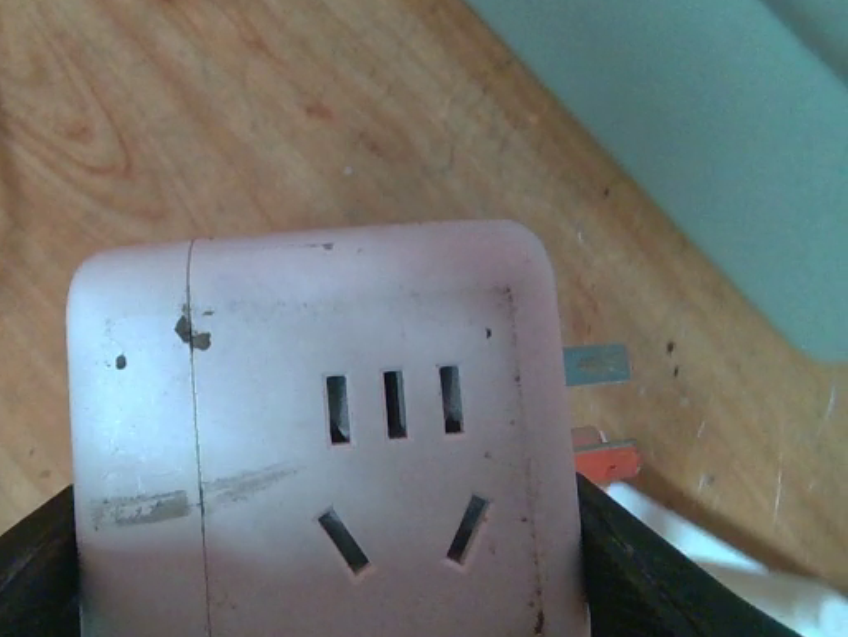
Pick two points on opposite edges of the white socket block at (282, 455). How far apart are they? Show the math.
Actual size ≈ 5.9 cm
Edge pixels: (72, 467), (570, 441)
Size in the image = sqrt((570 - 72)^2 + (467 - 441)^2) = 499 px
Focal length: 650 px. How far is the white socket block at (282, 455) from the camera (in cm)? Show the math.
Depth = focal length * actual size / size in the image = 650 * 5.9 / 499 = 7.7 cm
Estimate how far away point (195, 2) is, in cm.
22.2
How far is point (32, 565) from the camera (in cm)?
6.8
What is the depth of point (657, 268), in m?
0.234
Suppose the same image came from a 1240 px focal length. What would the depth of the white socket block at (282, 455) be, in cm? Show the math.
Depth = focal length * actual size / size in the image = 1240 * 5.9 / 499 = 14.7 cm
